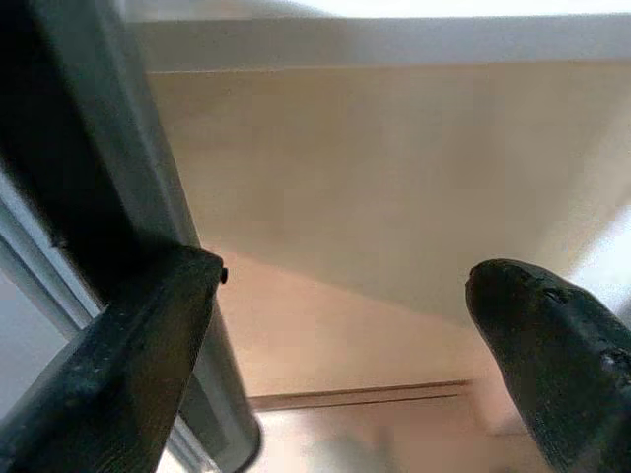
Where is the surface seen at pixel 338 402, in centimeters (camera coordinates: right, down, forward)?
(4.7, 35.9, 83.4)

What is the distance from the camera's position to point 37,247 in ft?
0.249

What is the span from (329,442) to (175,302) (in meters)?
0.836

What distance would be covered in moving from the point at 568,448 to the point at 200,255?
0.254 feet

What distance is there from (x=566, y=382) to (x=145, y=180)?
0.284 feet

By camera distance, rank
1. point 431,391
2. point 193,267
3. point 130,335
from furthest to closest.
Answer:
point 431,391 → point 193,267 → point 130,335

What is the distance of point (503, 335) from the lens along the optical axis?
88mm

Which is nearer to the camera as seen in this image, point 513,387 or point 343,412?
point 513,387

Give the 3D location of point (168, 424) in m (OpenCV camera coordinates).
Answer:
(-0.028, 0.036, 0.074)

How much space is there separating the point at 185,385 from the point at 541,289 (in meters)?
0.074

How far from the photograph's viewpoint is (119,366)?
0.059 meters

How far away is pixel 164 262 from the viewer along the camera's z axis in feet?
0.262

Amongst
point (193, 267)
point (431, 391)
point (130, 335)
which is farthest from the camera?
point (431, 391)

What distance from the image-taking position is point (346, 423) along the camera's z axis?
0.820m

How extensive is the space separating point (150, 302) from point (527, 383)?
0.074 meters

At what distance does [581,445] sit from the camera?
2.53 inches

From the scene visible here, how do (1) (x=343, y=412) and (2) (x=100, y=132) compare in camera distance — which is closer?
(2) (x=100, y=132)

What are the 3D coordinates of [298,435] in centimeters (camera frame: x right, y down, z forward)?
(-3.6, 41.3, 80.5)

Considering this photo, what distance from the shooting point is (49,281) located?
8.0cm

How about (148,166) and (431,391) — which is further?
(431,391)

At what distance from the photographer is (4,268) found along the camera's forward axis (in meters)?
0.080

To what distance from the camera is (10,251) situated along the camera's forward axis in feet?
0.267
